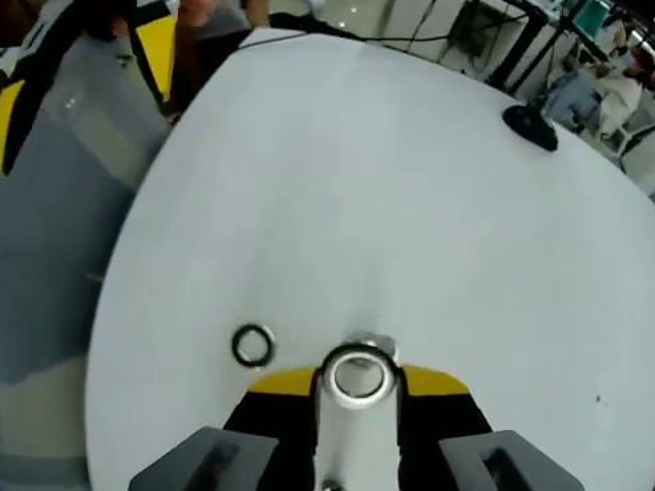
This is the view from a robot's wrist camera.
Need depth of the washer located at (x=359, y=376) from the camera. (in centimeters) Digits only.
20.1
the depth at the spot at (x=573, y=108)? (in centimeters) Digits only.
110.7
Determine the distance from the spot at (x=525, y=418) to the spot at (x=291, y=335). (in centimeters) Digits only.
25.0
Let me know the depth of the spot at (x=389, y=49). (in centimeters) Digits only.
34.9
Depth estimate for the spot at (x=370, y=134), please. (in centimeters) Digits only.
28.3
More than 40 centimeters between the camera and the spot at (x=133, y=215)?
nope
